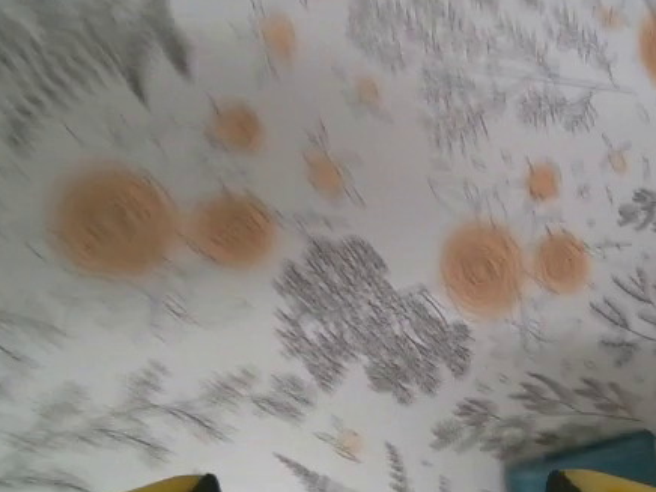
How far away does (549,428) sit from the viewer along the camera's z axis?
0.803 feet

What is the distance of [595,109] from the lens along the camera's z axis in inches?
11.19

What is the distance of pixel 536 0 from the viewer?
0.936 feet

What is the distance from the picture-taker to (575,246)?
26.6cm

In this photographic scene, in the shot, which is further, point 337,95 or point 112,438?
point 337,95

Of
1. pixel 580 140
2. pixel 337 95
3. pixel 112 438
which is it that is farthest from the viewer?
pixel 580 140

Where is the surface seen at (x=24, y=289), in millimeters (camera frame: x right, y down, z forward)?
(-99, 15, 199)

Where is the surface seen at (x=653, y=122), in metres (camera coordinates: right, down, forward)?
(0.169, -0.064, 0.294)

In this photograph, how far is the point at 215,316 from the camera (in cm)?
21.4

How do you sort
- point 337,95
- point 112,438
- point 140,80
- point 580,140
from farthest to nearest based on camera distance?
point 580,140, point 337,95, point 140,80, point 112,438

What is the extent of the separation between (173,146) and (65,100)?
3.9 centimetres

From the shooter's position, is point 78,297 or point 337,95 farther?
point 337,95

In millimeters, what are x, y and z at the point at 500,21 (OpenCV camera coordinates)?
(81, -105, 276)

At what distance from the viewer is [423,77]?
258 mm

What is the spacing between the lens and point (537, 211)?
0.263 meters

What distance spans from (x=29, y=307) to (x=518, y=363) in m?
0.189

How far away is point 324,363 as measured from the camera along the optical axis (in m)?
0.222

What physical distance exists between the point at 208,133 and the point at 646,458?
23.8cm

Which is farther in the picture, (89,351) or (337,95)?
(337,95)

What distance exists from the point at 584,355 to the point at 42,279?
0.729 feet

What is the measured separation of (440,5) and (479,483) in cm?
21.0

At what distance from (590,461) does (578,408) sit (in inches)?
0.91

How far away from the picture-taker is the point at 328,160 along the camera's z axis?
23.8 centimetres
